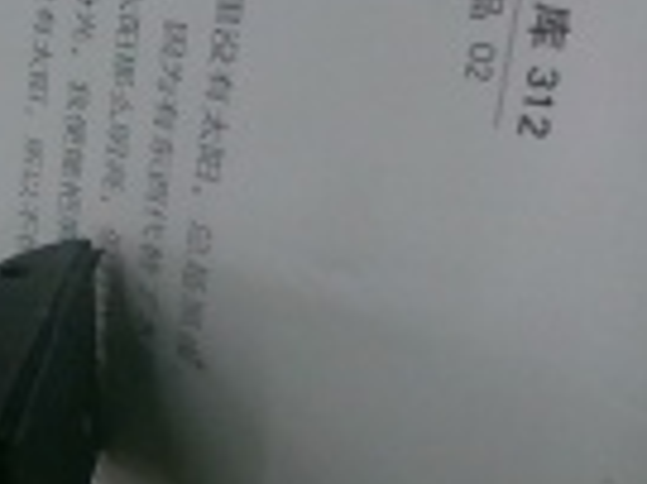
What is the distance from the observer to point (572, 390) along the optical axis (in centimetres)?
7.9

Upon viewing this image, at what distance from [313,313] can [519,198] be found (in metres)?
0.021

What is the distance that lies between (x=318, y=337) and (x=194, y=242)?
0.016 metres

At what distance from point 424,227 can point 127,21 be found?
4.1 centimetres

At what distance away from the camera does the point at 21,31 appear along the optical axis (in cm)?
11.9

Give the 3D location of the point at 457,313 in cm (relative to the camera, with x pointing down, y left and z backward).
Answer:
(0.6, -1.0, -8.3)

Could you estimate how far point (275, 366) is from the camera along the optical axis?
0.304ft

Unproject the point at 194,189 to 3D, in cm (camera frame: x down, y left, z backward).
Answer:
(-0.5, 1.2, -9.8)

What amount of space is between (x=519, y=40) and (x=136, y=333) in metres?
0.047

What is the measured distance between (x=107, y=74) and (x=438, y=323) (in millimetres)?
46

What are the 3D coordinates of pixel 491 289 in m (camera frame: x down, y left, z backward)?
(0.004, -0.013, -0.082)

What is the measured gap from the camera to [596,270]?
78 mm

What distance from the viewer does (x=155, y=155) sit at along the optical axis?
10.2cm

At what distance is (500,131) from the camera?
0.268ft

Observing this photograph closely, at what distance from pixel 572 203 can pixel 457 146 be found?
0.034 ft

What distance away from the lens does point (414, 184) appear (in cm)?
8.5

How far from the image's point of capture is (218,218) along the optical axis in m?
0.096

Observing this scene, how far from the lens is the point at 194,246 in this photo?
0.098 meters
